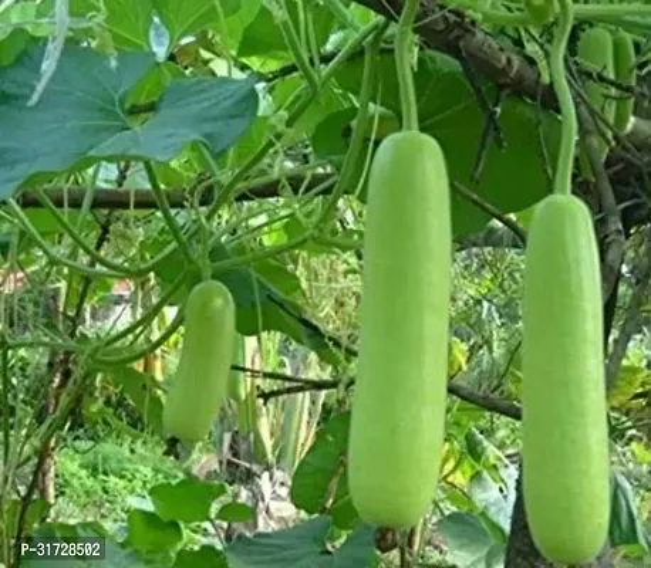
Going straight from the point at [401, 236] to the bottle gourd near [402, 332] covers 0.10 m.
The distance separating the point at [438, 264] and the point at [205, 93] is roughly 0.62 m.
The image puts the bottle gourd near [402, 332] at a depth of 1.90 m.
